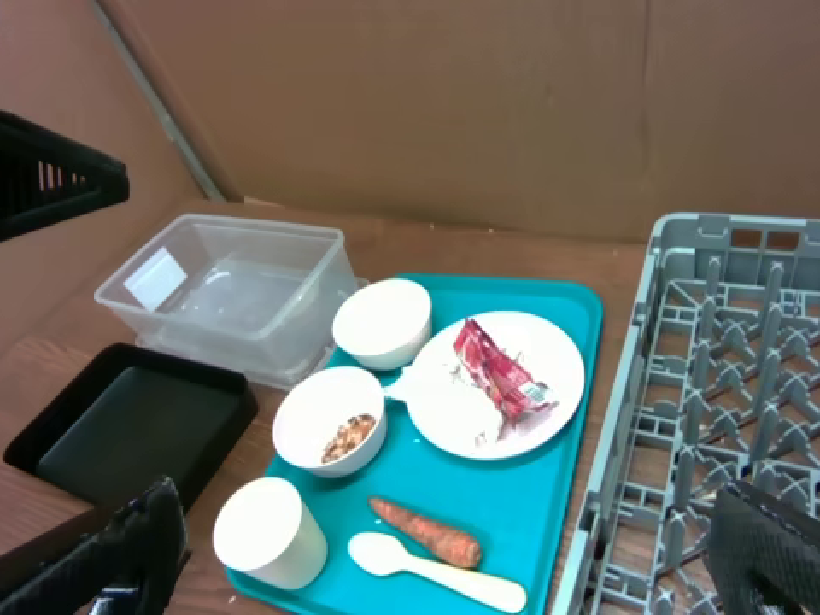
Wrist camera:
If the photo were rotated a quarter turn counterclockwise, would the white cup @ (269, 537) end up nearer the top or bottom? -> Bottom.
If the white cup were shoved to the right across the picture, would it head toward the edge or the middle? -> The middle.
